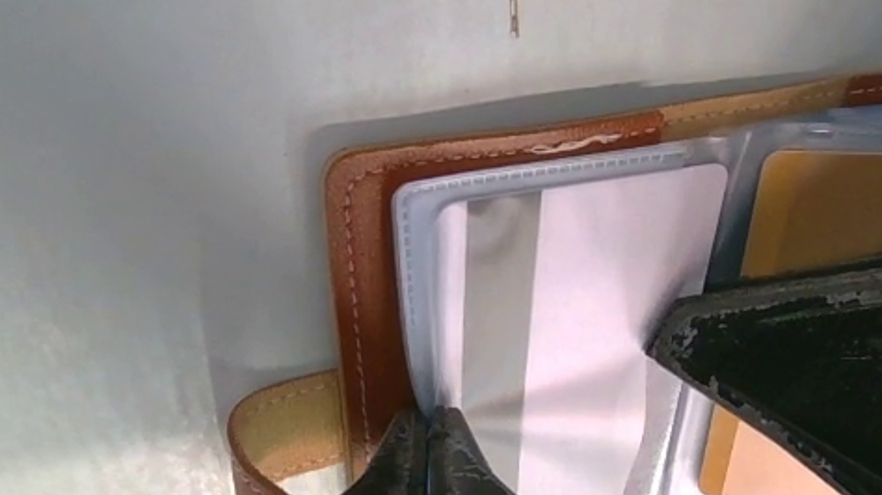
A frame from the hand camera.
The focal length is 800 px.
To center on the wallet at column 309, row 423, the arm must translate left.
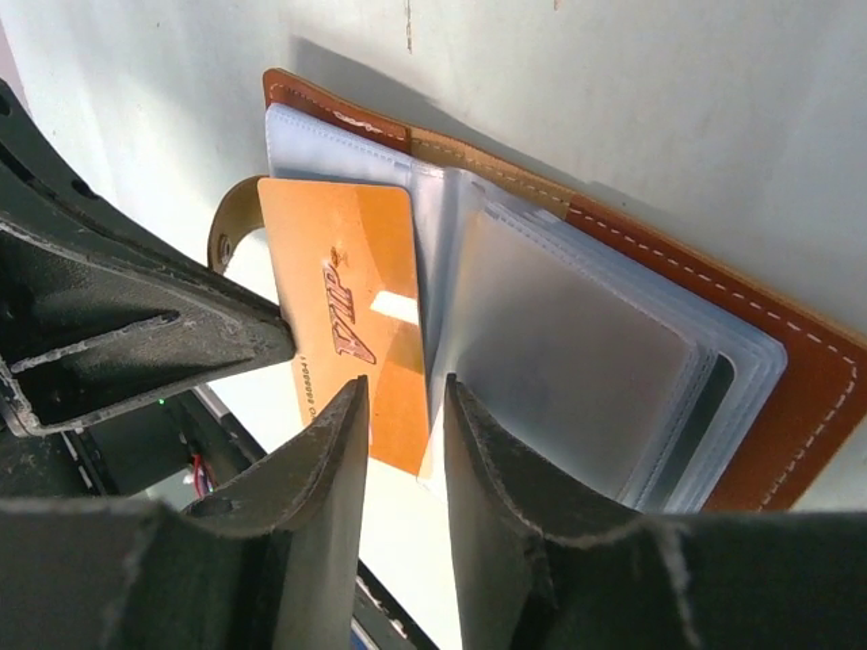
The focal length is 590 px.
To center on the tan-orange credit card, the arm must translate left.
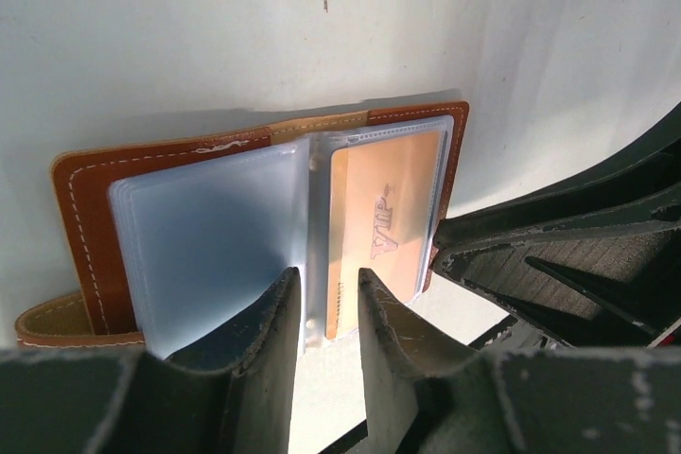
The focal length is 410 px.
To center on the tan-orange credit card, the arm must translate right.
